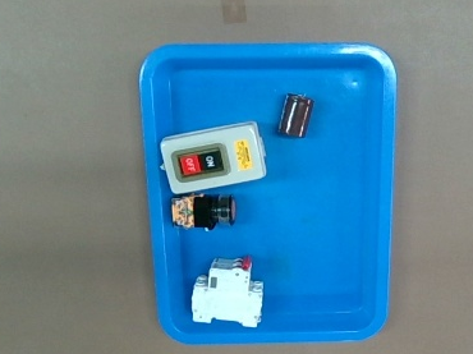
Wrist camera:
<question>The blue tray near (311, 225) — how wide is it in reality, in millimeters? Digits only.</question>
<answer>262</answer>
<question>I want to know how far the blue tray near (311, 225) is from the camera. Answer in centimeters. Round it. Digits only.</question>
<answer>57</answer>
